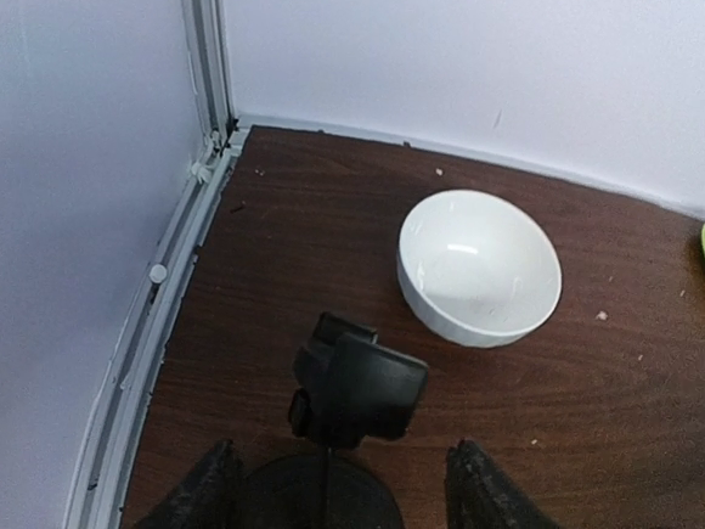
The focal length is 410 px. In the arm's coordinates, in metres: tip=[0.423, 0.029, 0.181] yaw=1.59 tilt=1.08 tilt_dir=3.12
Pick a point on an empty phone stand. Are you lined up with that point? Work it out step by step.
Empty phone stand: at (355, 387)
Going straight down, the gripper lands at: (326, 494)
Offset right in the picture ≈ 0.001 m
Offset up in the picture ≈ 0.018 m
Picture right, in the arm's axes = (cos(yaw), sin(yaw)) = (cos(1.59), sin(1.59)) = (-0.019, 1.000)
Picture up, in the arm's axes = (-sin(yaw), cos(yaw)) = (-1.000, -0.019)
Move = offset right · picture right + offset up · picture up = 0.001 · (-0.019, 1.000) + 0.018 · (-1.000, -0.019) = (-0.018, 0.001) m
Target = tip + move = (0.423, 0.029) + (-0.018, 0.001) = (0.405, 0.030) m
Distance to move = √((-0.018)² + 0.001²) = 0.018 m
Lined up (within 0.02 m)? 0.018 < 0.02, so yes
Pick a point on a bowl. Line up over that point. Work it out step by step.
Bowl: at (479, 266)
Going straight down, the gripper lands at: (326, 494)
Offset right in the picture ≈ 0.115 m
Offset up in the picture ≈ 0.164 m
Picture right, in the arm's axes = (cos(yaw), sin(yaw)) = (cos(1.59), sin(1.59)) = (-0.019, 1.000)
Picture up, in the arm's axes = (-sin(yaw), cos(yaw)) = (-1.000, -0.019)
Move = offset right · picture right + offset up · picture up = 0.115 · (-0.019, 1.000) + 0.164 · (-1.000, -0.019) = (-0.166, 0.112) m
Target = tip + move = (0.423, 0.029) + (-0.166, 0.112) = (0.257, 0.141) m
Distance to move = √((-0.166)² + 0.112²) = 0.200 m
Lined up before moving (within 0.02 m)? 0.200 ≥ 0.02, so no
